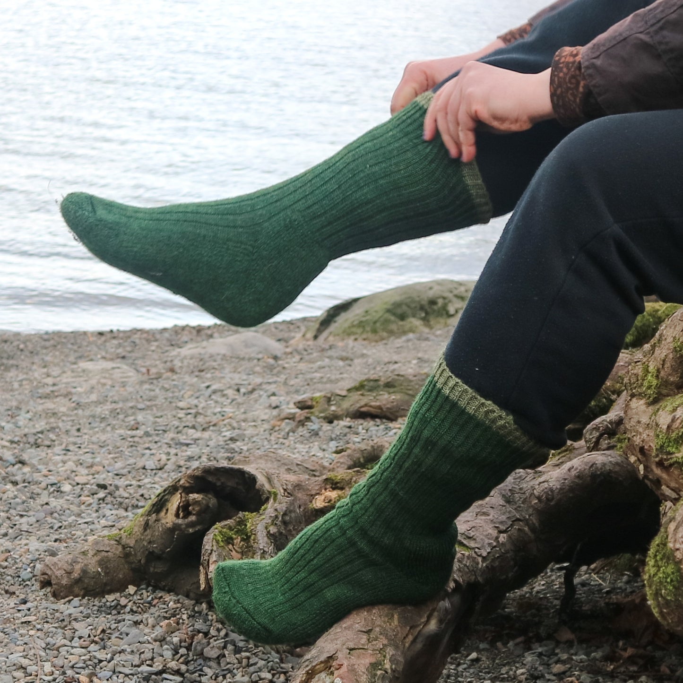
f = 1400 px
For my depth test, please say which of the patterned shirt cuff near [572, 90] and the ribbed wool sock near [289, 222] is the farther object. the ribbed wool sock
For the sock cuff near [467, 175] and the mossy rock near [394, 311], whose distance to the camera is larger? the mossy rock
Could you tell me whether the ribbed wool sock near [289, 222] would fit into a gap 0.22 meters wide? yes
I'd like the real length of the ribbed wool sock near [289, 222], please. 0.41 meters
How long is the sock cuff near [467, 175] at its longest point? 0.15 meters
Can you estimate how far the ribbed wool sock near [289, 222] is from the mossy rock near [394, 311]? 2.22 meters
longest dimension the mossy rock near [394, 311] 0.45 meters
